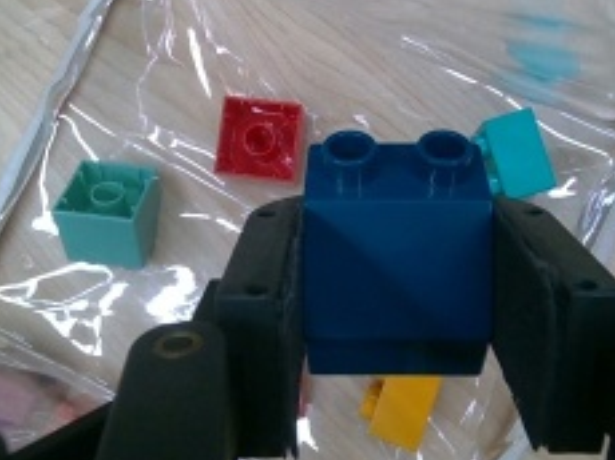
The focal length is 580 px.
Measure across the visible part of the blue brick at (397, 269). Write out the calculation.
Actual span ≈ 4.4 cm
Opposite edges: (397, 145), (397, 373)
Apparent span = 373 - 145 = 228 px
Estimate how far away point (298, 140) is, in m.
0.230
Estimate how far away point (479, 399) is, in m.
0.242
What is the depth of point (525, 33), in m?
0.248
